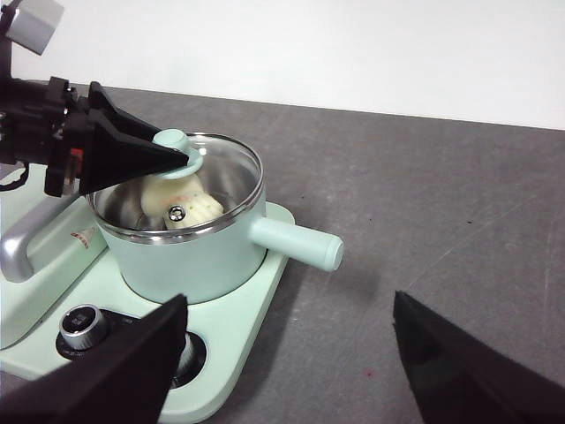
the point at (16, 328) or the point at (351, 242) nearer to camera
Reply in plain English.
The closer one is the point at (16, 328).

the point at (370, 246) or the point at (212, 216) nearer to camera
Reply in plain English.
The closer one is the point at (212, 216).

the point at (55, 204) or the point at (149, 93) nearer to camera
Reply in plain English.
The closer one is the point at (55, 204).

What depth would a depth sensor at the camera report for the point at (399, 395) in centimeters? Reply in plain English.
35.7 cm from the camera.

